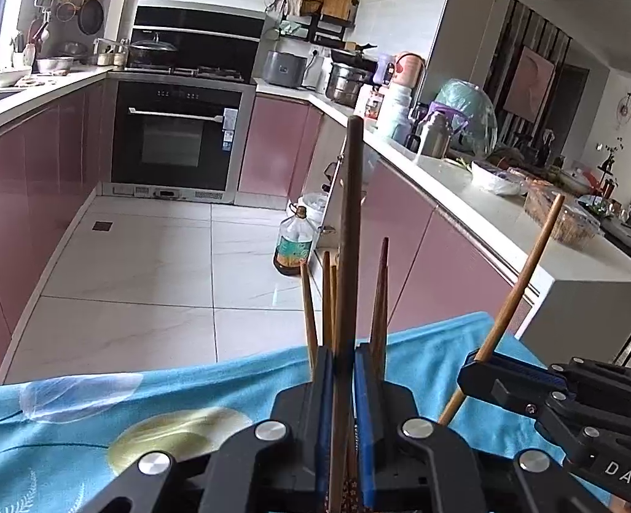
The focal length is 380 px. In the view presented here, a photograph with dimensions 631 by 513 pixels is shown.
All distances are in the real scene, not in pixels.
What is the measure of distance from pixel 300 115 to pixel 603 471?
7.572ft

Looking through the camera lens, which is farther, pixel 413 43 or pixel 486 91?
pixel 486 91

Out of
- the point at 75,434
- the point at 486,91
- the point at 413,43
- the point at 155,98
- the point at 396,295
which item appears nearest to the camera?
the point at 75,434

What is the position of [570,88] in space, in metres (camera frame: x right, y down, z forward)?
(2.870, -1.946, 3.278)

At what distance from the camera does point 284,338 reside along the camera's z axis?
1.515 m

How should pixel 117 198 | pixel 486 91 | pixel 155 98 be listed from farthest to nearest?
pixel 486 91, pixel 117 198, pixel 155 98

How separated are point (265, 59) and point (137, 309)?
5.509 ft

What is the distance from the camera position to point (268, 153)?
229.2 centimetres

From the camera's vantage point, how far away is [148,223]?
2.001 m

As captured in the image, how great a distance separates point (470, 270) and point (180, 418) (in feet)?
2.274

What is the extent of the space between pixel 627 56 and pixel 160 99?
15.117ft

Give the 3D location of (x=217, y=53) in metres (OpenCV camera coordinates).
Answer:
(-0.669, -1.350, 2.208)

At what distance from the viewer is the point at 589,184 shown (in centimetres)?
190.7

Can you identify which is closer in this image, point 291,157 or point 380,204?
point 380,204

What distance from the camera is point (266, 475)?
0.231 ft

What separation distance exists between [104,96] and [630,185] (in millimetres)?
5432

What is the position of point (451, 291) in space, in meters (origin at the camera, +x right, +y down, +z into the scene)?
(0.325, 0.084, 0.867)

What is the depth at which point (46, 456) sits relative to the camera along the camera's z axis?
0.228 meters

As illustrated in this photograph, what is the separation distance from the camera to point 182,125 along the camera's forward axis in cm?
206.0

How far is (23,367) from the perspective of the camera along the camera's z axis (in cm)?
98.5

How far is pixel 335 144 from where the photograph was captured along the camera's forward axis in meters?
1.808

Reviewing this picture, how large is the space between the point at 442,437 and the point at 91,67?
8.390 ft

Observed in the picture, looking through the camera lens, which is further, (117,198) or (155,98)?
(117,198)
